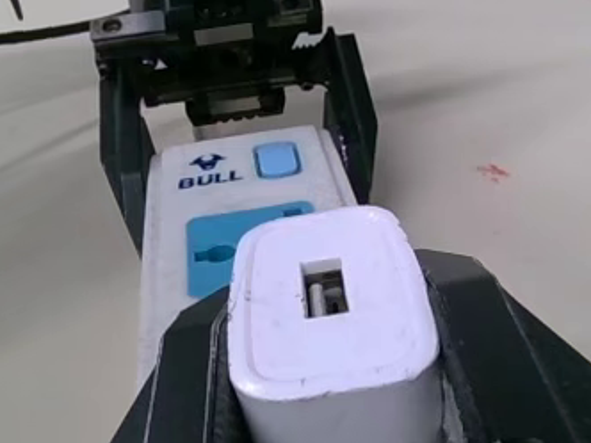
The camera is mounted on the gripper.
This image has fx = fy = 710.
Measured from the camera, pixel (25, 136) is 32 cm away.
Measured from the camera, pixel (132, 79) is 23 cm away.
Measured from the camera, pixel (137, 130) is 22 cm away.
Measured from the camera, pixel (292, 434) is 7 cm away.
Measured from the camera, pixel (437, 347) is 7 cm away.
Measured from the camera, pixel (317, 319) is 8 cm away.
